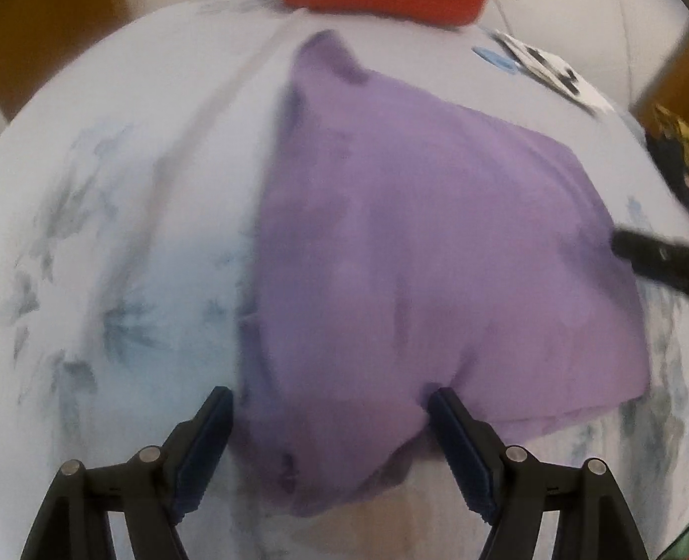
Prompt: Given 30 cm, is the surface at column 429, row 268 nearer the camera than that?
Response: Yes.

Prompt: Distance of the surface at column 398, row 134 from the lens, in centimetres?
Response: 17.1

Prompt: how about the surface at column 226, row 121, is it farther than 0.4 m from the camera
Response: No.

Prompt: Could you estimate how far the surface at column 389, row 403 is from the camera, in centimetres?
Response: 11.0

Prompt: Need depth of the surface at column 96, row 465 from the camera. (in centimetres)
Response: 8.6

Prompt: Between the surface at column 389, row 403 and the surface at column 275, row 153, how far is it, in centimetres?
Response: 14.5

